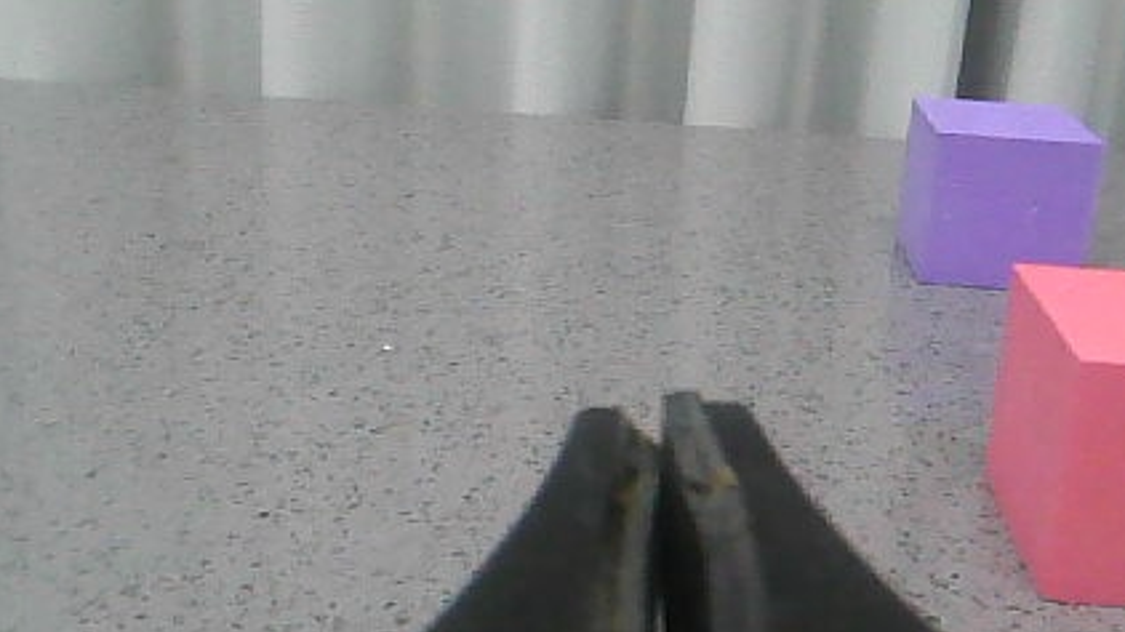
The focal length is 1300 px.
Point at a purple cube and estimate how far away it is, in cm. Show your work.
Location: (1001, 174)
Edges: (905, 187), (1093, 203)
Apparent span = sqrt((1093 - 905)**2 + (203 - 187)**2) = 189 px
Actual span ~ 7.0 cm
Distance = focal length * actual span / apparent span = 1300 * 7.0 / 189 = 48.1 cm
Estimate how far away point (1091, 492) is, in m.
0.291
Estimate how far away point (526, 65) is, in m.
0.705
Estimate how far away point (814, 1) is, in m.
0.724
